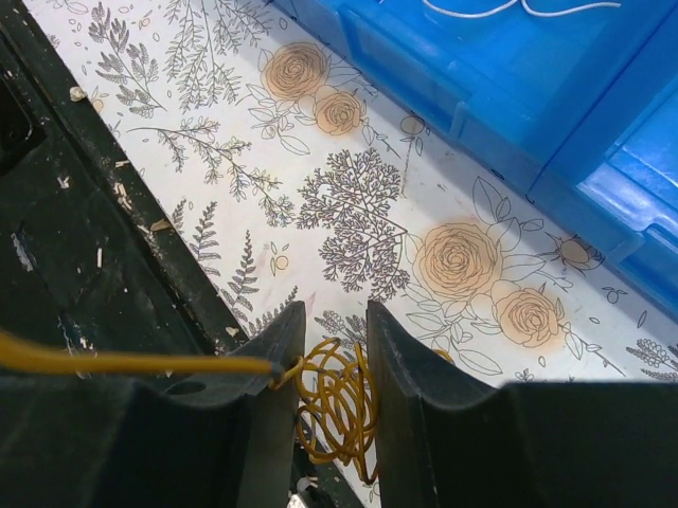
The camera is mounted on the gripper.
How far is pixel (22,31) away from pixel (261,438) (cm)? 39.3 cm
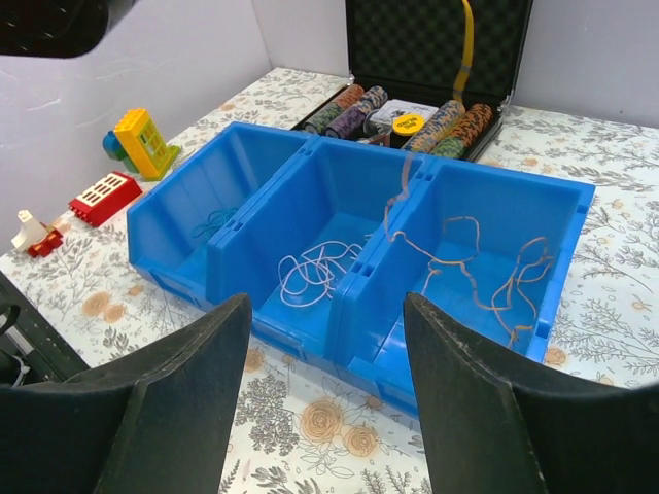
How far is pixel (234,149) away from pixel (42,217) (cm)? 42.7 cm
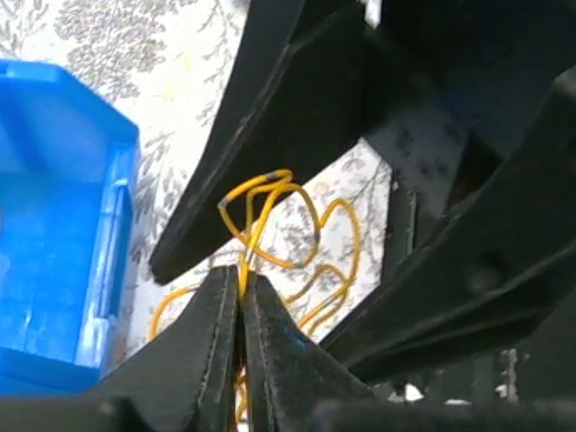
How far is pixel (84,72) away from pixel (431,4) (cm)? 35.1 cm
